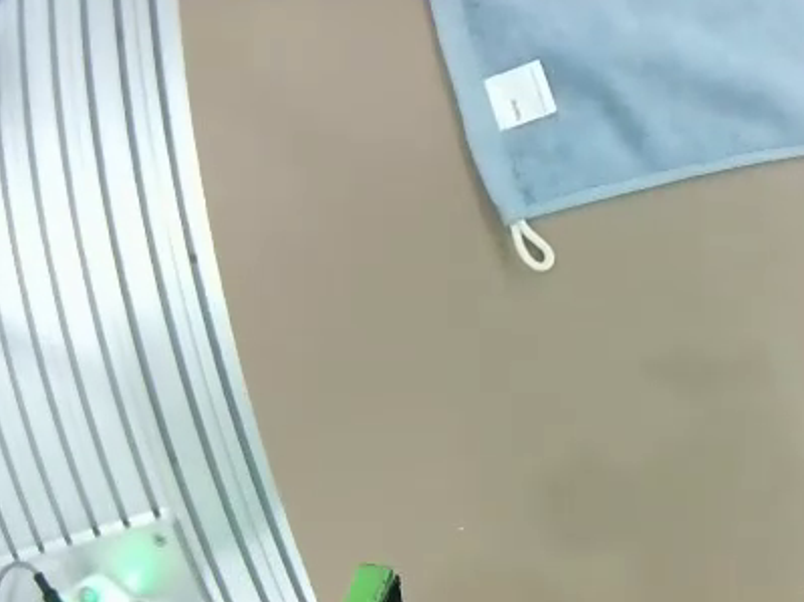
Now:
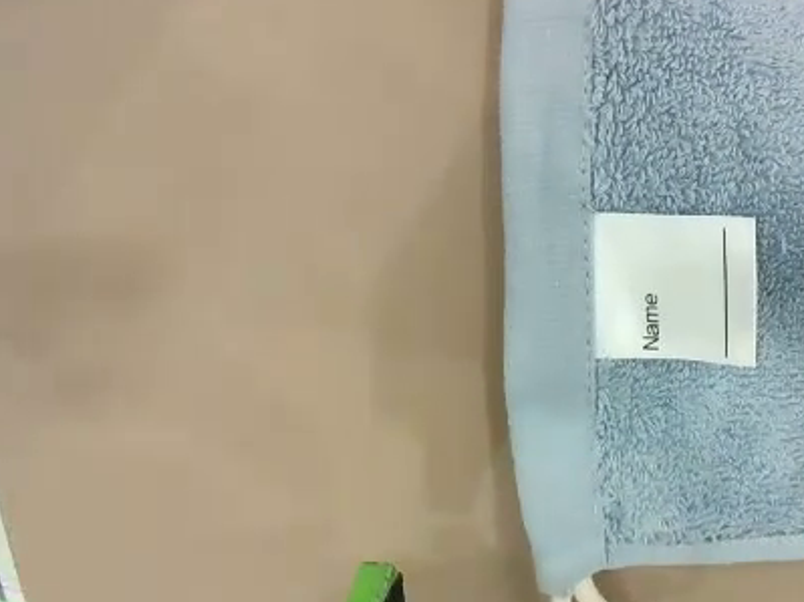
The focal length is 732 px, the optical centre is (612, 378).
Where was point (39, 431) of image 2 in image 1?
[255, 235]
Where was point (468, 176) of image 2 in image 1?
[437, 76]
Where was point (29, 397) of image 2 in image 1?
[248, 219]
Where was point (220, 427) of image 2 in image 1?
[355, 198]
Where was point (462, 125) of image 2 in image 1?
[430, 60]
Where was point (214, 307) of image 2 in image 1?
[346, 148]
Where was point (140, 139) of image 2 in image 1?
[299, 91]
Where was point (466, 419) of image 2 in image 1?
[458, 165]
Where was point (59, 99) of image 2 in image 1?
[252, 83]
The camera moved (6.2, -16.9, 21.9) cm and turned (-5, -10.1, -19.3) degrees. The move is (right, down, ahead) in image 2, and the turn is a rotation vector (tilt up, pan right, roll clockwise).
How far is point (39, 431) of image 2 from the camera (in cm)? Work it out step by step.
Match in image 1: (255, 235)
Lens distortion: too large to triangulate
Depth ≈ 14.8 cm
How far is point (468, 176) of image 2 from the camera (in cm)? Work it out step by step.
Match in image 1: (437, 76)
Lens distortion: too large to triangulate
Depth ≈ 14.2 cm
